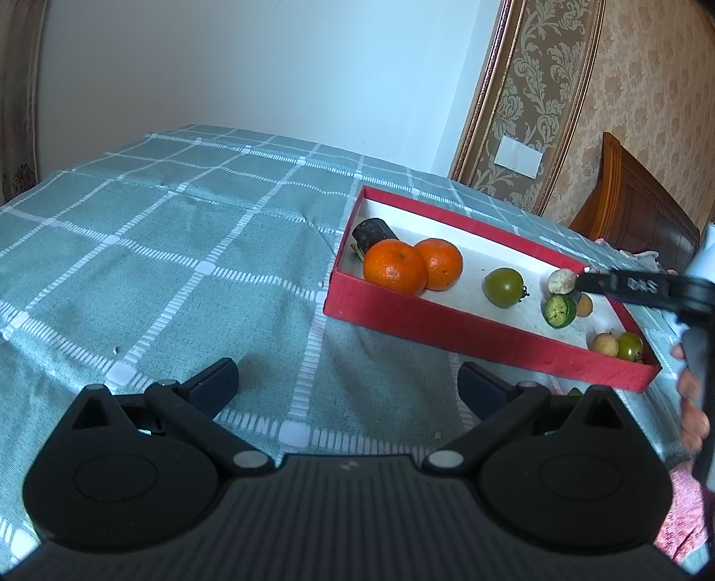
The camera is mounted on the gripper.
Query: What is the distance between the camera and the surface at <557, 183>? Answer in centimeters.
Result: 96.3 cm.
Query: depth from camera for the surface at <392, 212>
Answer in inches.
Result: 13.7 in.
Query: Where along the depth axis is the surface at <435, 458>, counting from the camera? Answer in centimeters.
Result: 6.1 cm.
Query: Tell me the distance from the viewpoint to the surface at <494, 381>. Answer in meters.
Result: 0.107 m.
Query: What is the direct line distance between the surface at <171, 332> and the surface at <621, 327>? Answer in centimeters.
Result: 40.8 cm.
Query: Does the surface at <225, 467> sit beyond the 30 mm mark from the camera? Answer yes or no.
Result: Yes.
